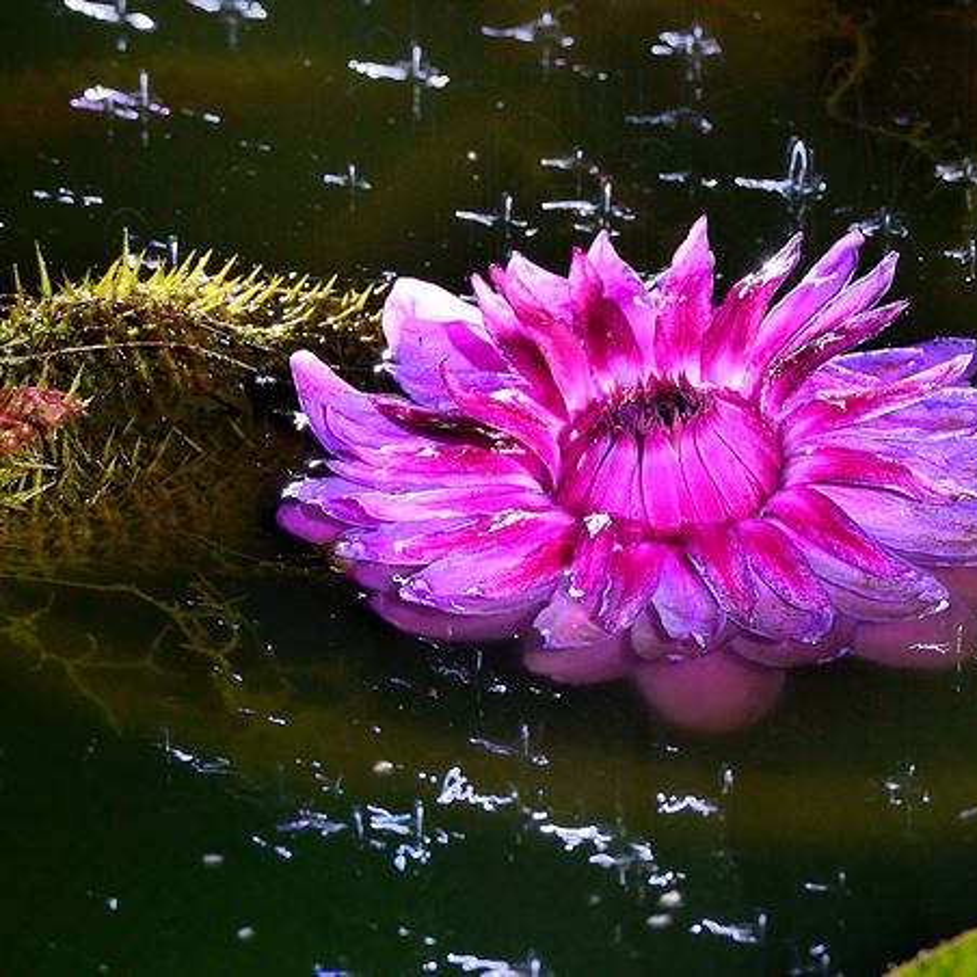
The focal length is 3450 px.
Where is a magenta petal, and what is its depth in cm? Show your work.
Pixel: (409, 502)
Edge pixels: (284, 493), (545, 502)
Size in the image = sqrt((545 - 284)**2 + (502 - 493)**2) = 261 px
True size ~ 9.2 cm
Depth = focal length * true size / size in the image = 3450 * 9.2 / 261 = 121.6 cm
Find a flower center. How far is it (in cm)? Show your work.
Pixel: (668, 459)
Edge pixels: (563, 463), (781, 454)
Size in the image = sqrt((781 - 563)**2 + (463 - 454)**2) = 218 px
True size ~ 7.6 cm
Depth = focal length * true size / size in the image = 3450 * 7.6 / 218 = 120.3 cm
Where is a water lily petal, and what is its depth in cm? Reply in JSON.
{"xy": [943, 526], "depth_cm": 123.9}
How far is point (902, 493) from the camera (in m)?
1.23
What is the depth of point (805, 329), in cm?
125.7
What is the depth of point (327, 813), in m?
1.12
